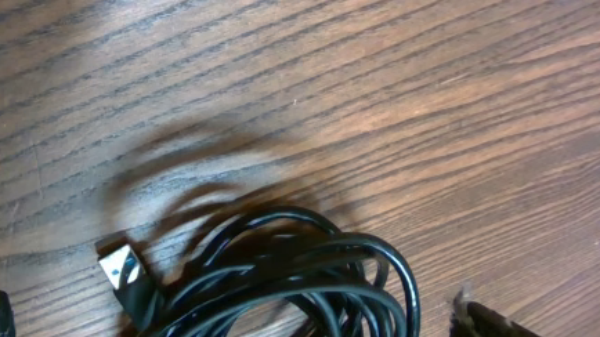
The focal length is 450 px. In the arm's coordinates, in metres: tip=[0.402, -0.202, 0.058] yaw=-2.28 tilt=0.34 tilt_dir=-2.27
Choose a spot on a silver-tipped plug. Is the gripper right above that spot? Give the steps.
Silver-tipped plug: pixel (122, 274)
Where the gripper would land: (170, 179)
Offset right in the picture ≈ -0.020 m
Offset up in the picture ≈ -0.030 m
Picture right, in the arm's axes = (cos(yaw), sin(yaw)) = (cos(-2.28), sin(-2.28)) = (-0.651, -0.759)
Picture up, in the arm's axes = (-sin(yaw), cos(yaw)) = (0.759, -0.651)
Move = offset right × picture right + offset up × picture up = -0.020 × (-0.651, -0.759) + (-0.030) × (0.759, -0.651) = (-0.010, 0.035) m
Target = tip + move = (0.402, -0.202) + (-0.010, 0.035) = (0.392, -0.167) m
Distance to move = √((-0.010)² + 0.035²) = 0.036 m
Lined up (within 0.02 m)? 0.036 ≥ 0.02, so no
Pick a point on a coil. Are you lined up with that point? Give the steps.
Coil: pixel (271, 318)
Where the gripper would land: (170, 179)
Offset right in the picture ≈ 0.041 m
Offset up in the picture ≈ -0.079 m
Picture right, in the arm's axes = (cos(yaw), sin(yaw)) = (cos(-2.28), sin(-2.28)) = (-0.651, -0.759)
Picture up, in the arm's axes = (-sin(yaw), cos(yaw)) = (0.759, -0.651)
Move = offset right × picture right + offset up × picture up = 0.041 × (-0.651, -0.759) + (-0.079) × (0.759, -0.651) = (-0.087, 0.020) m
Target = tip + move = (0.402, -0.202) + (-0.087, 0.020) = (0.315, -0.182) m
Distance to move = √((-0.087)² + 0.020²) = 0.089 m
Lined up (within 0.02 m)? 0.089 ≥ 0.02, so no
